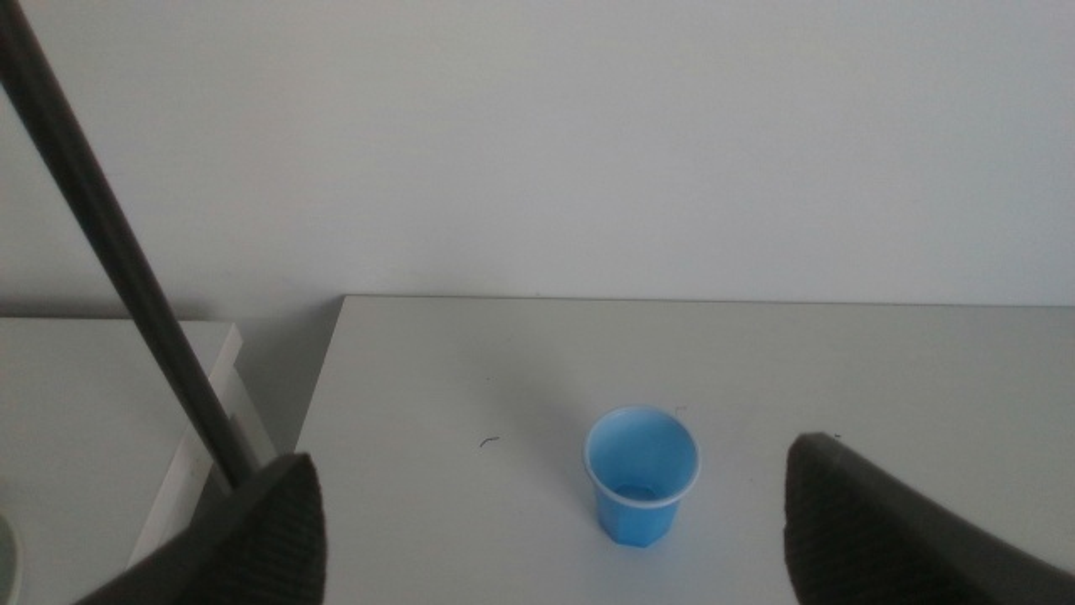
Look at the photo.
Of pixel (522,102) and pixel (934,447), pixel (934,447) is lower.
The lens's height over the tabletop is 470mm.
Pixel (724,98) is 198mm above the tabletop.
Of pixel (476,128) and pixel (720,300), pixel (476,128) is higher.
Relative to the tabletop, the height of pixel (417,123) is 178mm.
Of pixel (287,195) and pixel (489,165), pixel (287,195) is lower.
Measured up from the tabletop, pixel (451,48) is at 236mm.
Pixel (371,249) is 55mm above the tabletop.
